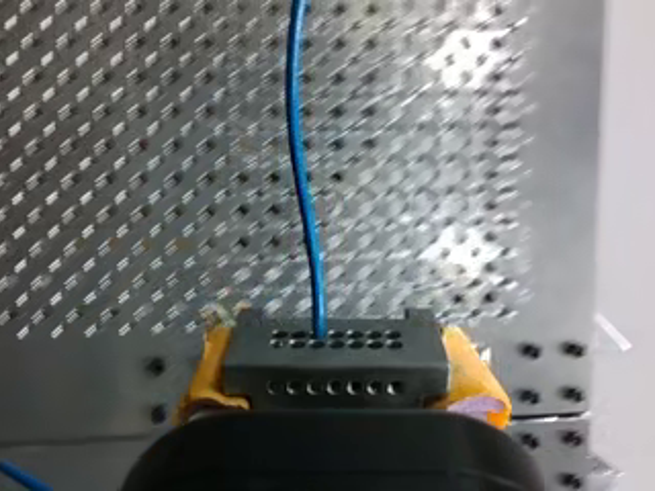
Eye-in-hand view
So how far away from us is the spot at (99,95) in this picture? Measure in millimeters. 370 millimeters
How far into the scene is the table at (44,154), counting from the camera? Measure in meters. 0.369 meters
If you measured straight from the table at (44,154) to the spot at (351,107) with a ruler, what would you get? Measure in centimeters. 18.6 centimeters
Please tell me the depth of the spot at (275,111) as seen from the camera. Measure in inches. 15.0 inches
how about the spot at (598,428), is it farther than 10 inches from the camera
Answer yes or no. Yes
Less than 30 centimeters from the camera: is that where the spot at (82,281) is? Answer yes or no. No
